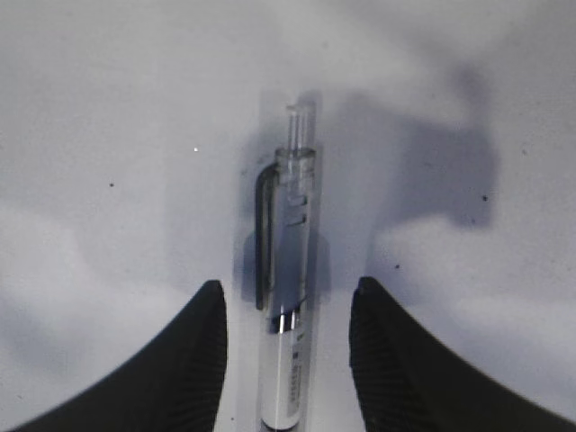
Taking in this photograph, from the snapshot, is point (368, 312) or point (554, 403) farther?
point (554, 403)

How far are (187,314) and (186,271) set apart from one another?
3.8 centimetres

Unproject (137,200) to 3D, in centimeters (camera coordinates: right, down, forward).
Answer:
(-4.4, 0.1, 12.8)

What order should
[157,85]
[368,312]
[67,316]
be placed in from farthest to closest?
[67,316]
[157,85]
[368,312]

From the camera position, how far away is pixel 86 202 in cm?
13.0

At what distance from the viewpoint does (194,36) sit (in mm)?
115

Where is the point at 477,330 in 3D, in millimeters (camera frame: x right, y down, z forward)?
(55, 39, 131)

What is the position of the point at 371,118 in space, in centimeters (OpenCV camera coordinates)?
(2.2, -2.1, 11.7)

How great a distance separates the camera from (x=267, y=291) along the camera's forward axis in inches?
4.91

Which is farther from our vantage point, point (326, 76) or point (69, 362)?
point (69, 362)

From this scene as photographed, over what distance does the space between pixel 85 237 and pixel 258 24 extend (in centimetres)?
8.0

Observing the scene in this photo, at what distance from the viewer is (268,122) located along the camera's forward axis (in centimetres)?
11.9

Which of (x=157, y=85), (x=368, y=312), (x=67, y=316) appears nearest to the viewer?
(x=368, y=312)

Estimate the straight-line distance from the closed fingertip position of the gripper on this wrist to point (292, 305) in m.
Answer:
0.007

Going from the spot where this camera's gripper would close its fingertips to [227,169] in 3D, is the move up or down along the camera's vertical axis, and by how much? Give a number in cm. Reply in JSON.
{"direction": "up", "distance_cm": 3.4}

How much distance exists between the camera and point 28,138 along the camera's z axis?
12.6 cm

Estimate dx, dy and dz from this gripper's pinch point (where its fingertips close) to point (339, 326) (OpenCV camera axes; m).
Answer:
(0.016, 0.013, 0.013)

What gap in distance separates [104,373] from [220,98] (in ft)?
0.320

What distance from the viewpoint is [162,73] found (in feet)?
0.387

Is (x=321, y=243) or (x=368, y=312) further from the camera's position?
(x=321, y=243)

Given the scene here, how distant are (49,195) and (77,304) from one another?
0.116 ft

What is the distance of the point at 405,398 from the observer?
0.073 metres

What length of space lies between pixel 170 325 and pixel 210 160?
0.049 meters

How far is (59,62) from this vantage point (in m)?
0.119

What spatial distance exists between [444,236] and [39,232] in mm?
119

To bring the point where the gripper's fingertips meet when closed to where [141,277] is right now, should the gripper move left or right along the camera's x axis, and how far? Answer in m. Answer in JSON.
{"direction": "left", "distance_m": 0.044}

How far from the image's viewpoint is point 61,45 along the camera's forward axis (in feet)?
0.388
